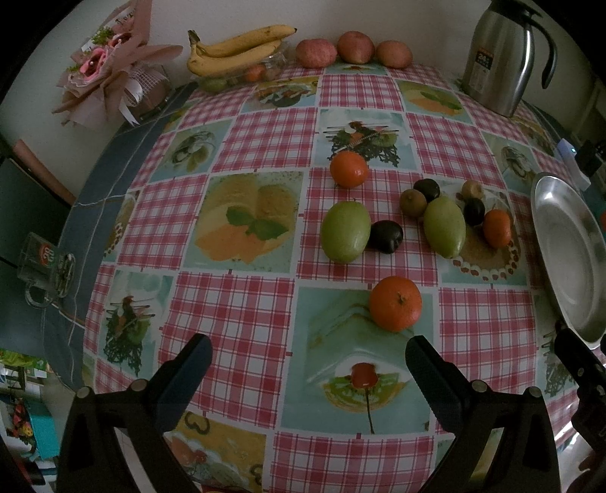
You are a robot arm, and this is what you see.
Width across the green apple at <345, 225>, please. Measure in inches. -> 1.5 inches wide.
